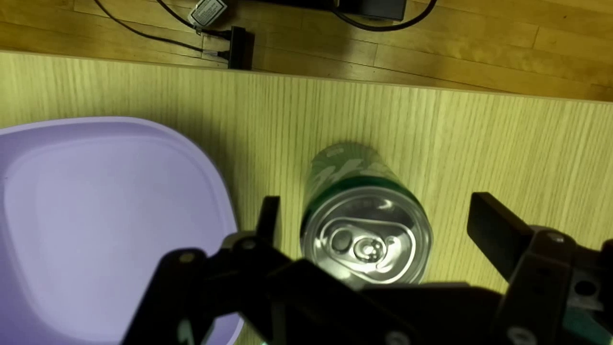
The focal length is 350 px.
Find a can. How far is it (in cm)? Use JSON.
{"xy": [365, 228], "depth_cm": 14.4}
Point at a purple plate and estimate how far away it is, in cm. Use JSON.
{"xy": [116, 199], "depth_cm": 24.2}
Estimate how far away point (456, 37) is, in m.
0.909
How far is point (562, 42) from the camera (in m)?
0.913
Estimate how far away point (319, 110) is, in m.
0.230
